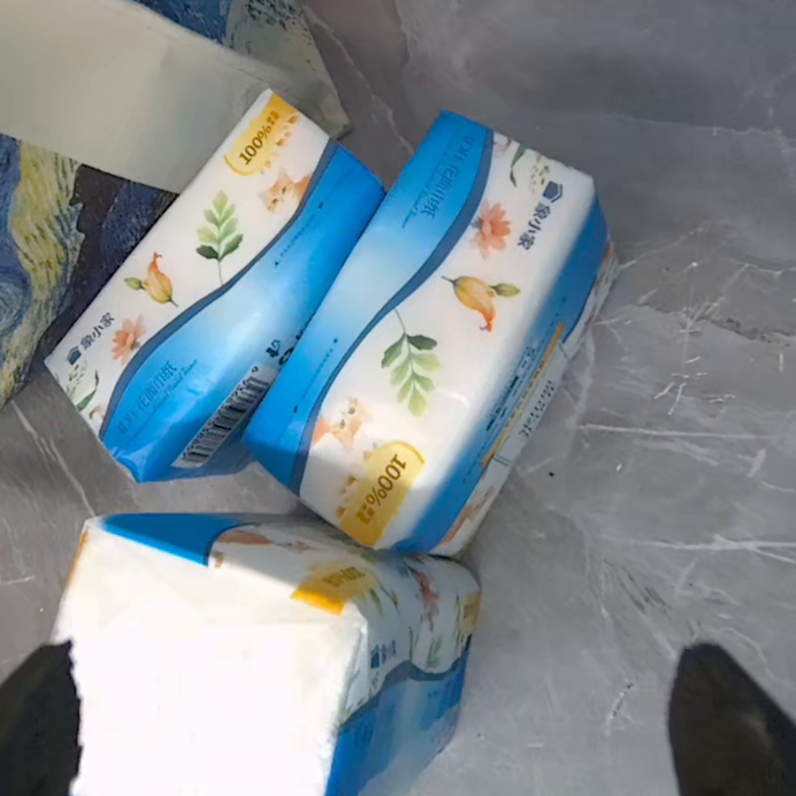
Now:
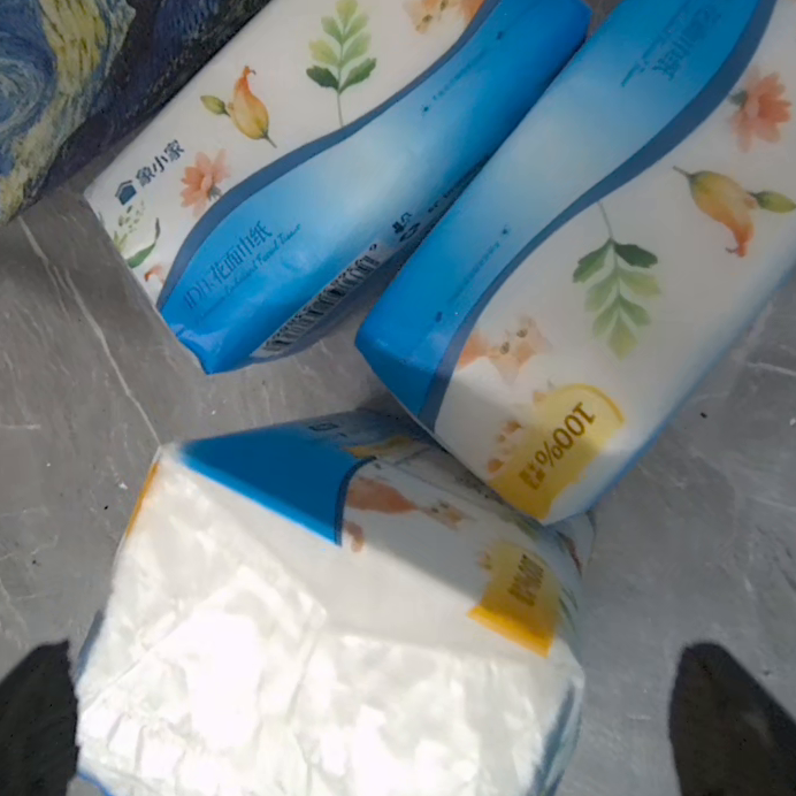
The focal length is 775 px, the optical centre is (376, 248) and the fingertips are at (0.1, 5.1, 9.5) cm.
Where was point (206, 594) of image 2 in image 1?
[118, 617]
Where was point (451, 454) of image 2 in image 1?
[325, 519]
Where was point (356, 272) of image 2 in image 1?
[246, 391]
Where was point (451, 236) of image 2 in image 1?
[303, 350]
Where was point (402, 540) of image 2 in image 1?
[252, 558]
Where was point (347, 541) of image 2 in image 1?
[212, 562]
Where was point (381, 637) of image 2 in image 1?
[233, 625]
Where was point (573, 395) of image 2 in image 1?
[390, 450]
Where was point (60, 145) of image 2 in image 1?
[38, 339]
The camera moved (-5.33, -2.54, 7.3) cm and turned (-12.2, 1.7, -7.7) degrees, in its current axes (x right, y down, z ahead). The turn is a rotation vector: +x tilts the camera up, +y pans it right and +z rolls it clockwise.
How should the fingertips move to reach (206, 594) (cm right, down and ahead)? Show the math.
Same point in image 1: (118, 617)
Lens distortion: small
With the camera's turn undone = (118, 617) rotated by (12.2, -1.7, 7.7) degrees = (77, 398)
Parallax in y = 398 - 594 = -196 px
Pixels from centre = 398 - 248 = 150 px
Depth = (focal length * move down - pixels from centre * move ahead) / parallax = (775 * (-2.54) - 150 * 7.3) / (-196) = (-1968.5 - 1095) / (-196) = -3063.5 / (-196) = 15.6 cm
Right of the camera ≈ -3.4 cm
Down from the camera ≈ 6.5 cm
Offset = (right, down, depth) - fingertips = (-3.4, 6.5, 15.6) - (0.1, 5.1, 9.5) = (-3.5, 1.4, 6.1) cm
Between the fingers? no
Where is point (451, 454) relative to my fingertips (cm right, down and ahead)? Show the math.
Same point in image 1: (325, 519)
Lens distortion: small
With the camera's turn undone = (325, 519) rotated by (12.2, -1.7, 7.7) degrees = (281, 335)
Parallax in x = 281 - 451 = -170 px
Pixels from centre = 281 - 376 = -95 px
Depth = (focal length * move right - pixels from centre * move ahead) / parallax = (775 * (-5.33) - (-95) * 7.3) / (-170) = (-4130.75 - (-693.5)) / (-170) = -3437.25 / (-170) = 20.2 cm
Right of the camera ≈ 2.0 cm
Down from the camera ≈ 5.0 cm
Offset = (right, down, depth) - fingertips = (2.0, 5.0, 20.2) - (0.1, 5.1, 9.5) = (1.9, -0.1, 10.7) cm
Between the fingers? no
